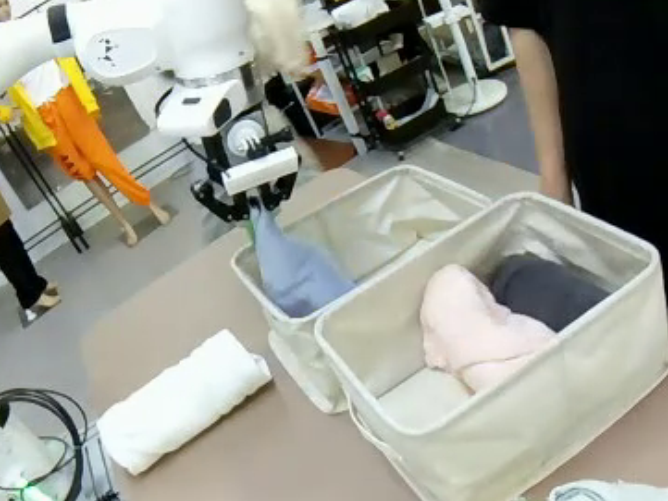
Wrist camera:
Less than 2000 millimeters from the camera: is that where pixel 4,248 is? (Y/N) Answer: N
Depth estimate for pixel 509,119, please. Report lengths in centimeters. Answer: 327.7 centimeters
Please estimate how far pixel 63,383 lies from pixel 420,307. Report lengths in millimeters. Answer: 2592 millimeters
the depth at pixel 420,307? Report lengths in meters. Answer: 0.715 meters
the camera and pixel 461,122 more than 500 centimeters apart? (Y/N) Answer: N
